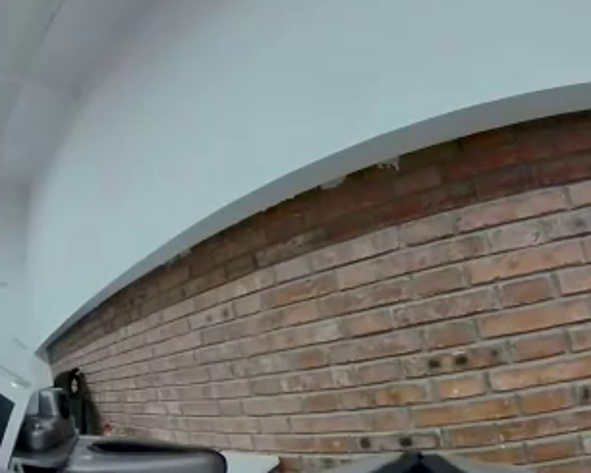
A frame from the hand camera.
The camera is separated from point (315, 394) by 689mm.
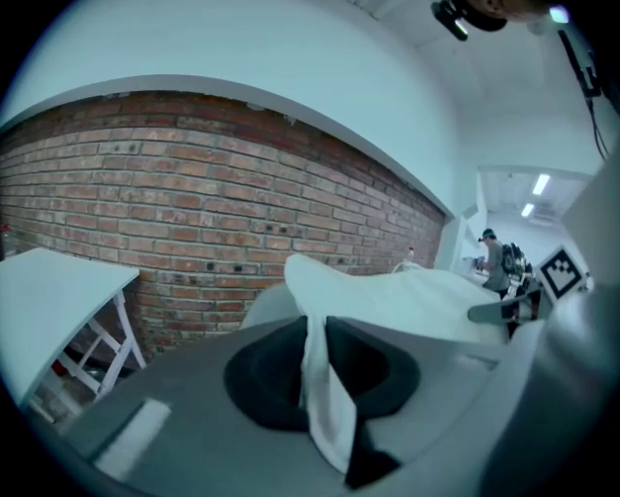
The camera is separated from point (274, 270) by 637mm.
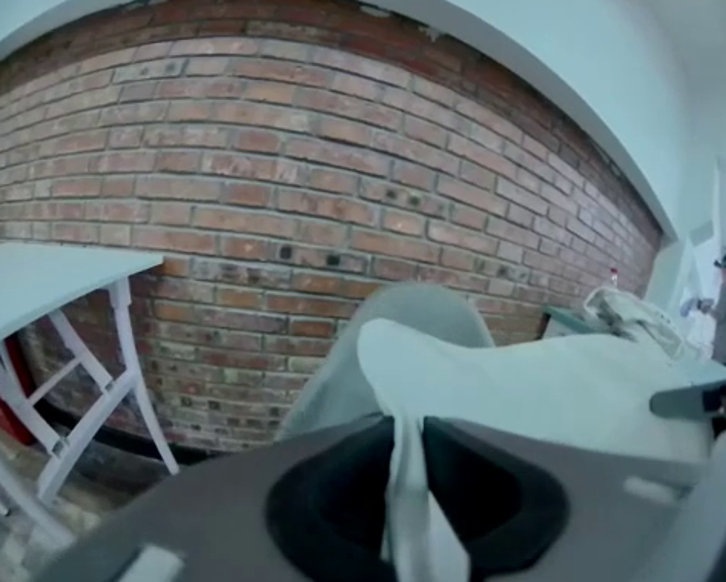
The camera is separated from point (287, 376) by 616mm.
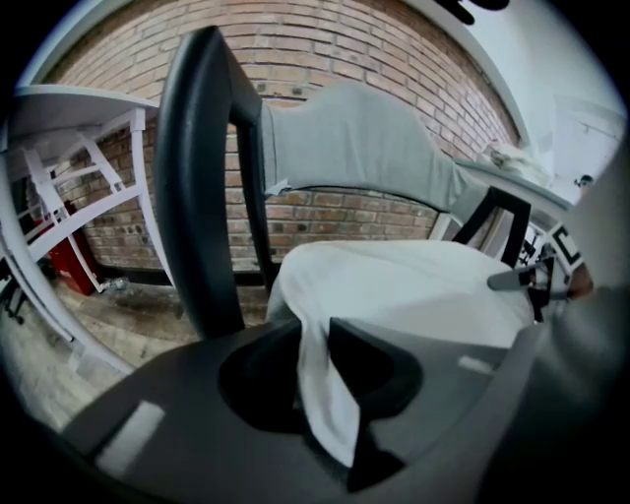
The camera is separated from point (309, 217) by 566mm.
